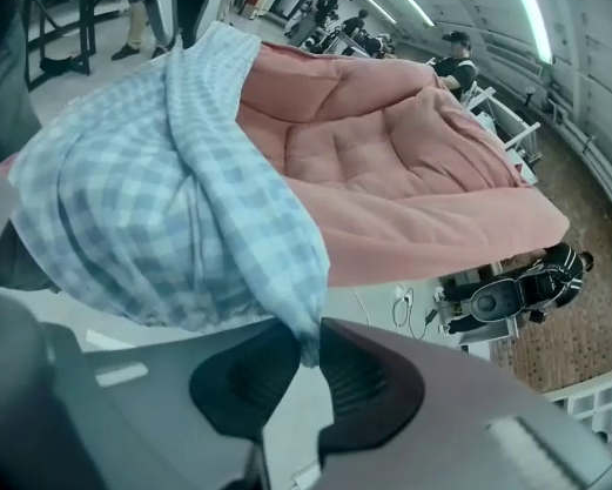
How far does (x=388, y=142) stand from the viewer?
0.372m

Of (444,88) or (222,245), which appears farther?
(444,88)

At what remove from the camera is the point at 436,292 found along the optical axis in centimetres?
165.3

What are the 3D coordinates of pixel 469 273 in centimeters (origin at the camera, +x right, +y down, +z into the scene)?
(203.9, 39.6, 173.0)

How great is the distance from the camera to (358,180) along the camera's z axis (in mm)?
341

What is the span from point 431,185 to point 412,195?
0.047m

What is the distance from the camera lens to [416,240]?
133 mm

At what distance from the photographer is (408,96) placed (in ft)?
1.196

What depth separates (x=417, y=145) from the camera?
314mm

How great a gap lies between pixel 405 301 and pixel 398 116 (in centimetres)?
128.0

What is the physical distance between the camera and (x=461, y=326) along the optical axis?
1283 mm

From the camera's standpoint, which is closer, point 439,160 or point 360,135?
point 439,160

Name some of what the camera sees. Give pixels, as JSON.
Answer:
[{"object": "garment", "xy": [146, 219]}]

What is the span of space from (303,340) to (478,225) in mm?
182

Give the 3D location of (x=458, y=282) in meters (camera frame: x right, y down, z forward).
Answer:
(1.965, 0.526, 1.841)

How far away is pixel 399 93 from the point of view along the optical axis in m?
0.364

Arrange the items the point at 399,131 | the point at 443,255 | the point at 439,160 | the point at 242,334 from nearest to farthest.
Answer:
the point at 242,334 → the point at 443,255 → the point at 439,160 → the point at 399,131

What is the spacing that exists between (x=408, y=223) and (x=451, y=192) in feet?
0.775
